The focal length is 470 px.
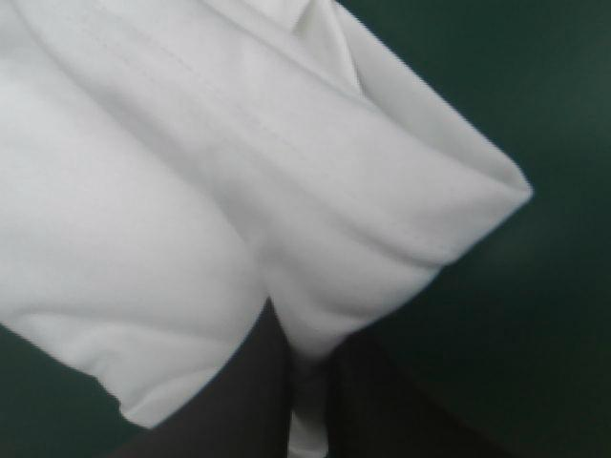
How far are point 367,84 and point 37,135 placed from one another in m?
0.093

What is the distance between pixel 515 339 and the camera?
0.104 m

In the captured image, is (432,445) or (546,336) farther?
(546,336)

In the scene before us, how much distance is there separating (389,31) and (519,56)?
0.097 feet

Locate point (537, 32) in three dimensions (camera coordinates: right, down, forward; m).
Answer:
(0.047, -0.035, 0.097)

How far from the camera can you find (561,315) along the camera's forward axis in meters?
0.099

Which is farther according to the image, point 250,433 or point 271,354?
point 271,354

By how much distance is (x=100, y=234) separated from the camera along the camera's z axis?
133 mm

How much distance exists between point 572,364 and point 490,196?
3.9 centimetres

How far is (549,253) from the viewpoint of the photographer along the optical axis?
0.099 meters

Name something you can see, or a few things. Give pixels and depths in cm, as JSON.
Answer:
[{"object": "T-shirt", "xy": [192, 191], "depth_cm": 12.6}]

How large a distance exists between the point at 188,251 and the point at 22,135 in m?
0.058

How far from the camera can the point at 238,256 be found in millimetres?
125

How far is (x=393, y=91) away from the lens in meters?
0.107

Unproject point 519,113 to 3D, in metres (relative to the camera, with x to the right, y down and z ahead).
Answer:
(0.045, -0.020, 0.099)

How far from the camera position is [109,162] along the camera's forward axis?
0.428ft

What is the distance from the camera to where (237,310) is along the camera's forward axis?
128 mm

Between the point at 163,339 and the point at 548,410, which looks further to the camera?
the point at 163,339
